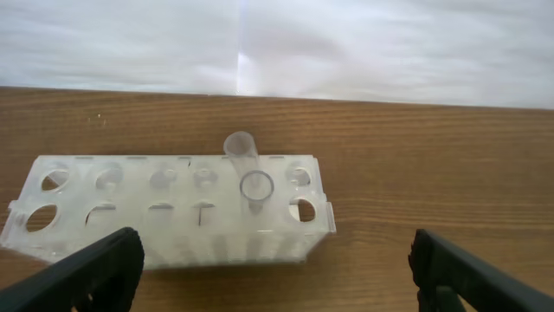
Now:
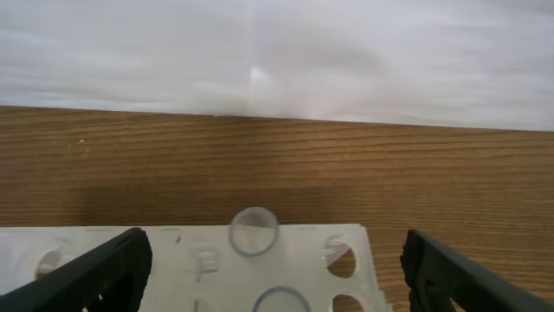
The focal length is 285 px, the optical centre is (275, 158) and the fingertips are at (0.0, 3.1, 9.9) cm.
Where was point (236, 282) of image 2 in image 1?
[227, 189]
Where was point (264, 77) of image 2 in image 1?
[248, 62]
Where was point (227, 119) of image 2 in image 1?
[218, 97]
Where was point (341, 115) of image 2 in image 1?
[312, 94]
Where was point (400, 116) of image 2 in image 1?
[360, 94]
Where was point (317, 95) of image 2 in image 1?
[291, 77]
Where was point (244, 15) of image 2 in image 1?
[231, 12]
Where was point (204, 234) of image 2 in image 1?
[207, 160]
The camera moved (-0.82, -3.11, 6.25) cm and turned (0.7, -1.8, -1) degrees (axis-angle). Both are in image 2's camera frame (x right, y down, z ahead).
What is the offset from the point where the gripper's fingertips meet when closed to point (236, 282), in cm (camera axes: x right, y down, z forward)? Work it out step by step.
In image 1: (227, 189)
Lens distortion: small
Corrected for the turn = (227, 189) rotated by (-0.7, 1.8, 1) degrees = (236, 192)
Parallax in y = 192 - 282 = -90 px
Pixels from centre = 192 - 158 = 34 px
Depth = (focal length * move down - pixels from centre * move ahead) / parallax = (285 * (-3.11) - 34 * 6.25) / (-90) = (-886.35 - 212.5) / (-90) = -1098.85 / (-90) = 12.2 cm
Right of the camera = (x - centre x) * depth / focal length = (236 - 275) * 12.2 / 285 = -1.7 cm
Down from the camera = (y - centre y) * depth / focal length = (282 - 158) * 12.2 / 285 = 5.3 cm
Offset = (right, down, depth) - fingertips = (-1.7, 5.3, 12.2) - (0.0, 3.1, 9.9) = (-1.7, 2.2, 2.3) cm
Would closing now pinch that exact spot? no
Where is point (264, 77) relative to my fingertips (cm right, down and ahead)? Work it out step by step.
In image 1: (248, 62)
Lens distortion: small, but the parallax is too slight for a reliable depth
Estimated depth ≈ 24.7 cm
Right of the camera = (x - centre x) * depth / focal length = (264 - 275) * 24.7 / 285 = -1.0 cm
Down from the camera = (y - centre y) * depth / focal length = (77 - 158) * 24.7 / 285 = -7.0 cm
Offset = (right, down, depth) - fingertips = (-1.0, -7.0, 24.7) - (0.0, 3.1, 9.9) = (-1.0, -10.1, 14.8) cm
Would closing now pinch that exact spot? no
